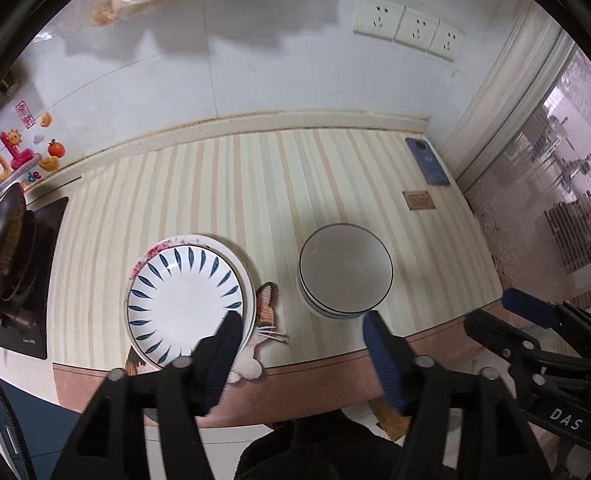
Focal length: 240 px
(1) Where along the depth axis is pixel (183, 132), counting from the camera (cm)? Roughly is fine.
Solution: 46
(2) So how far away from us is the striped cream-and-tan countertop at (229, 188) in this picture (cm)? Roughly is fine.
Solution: 44
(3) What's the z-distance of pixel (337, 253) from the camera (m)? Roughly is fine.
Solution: 0.29
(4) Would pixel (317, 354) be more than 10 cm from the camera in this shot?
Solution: Yes.
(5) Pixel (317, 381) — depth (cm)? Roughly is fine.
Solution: 31
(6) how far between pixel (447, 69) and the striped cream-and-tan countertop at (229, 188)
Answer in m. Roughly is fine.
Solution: 0.58
